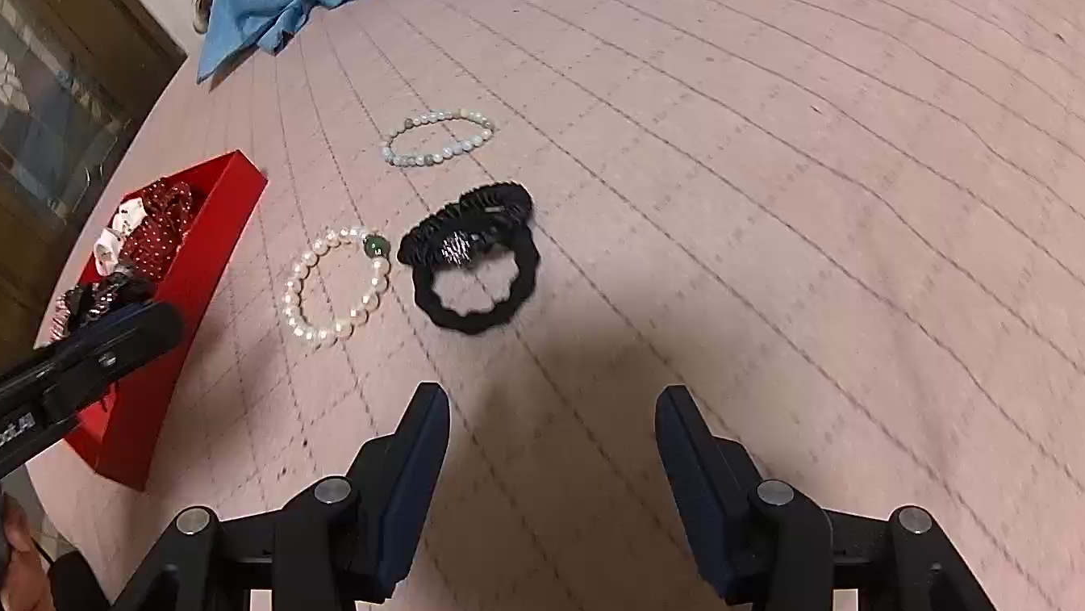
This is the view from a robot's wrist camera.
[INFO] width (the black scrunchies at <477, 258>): 0.055 metres
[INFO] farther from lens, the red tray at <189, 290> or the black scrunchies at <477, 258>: the red tray
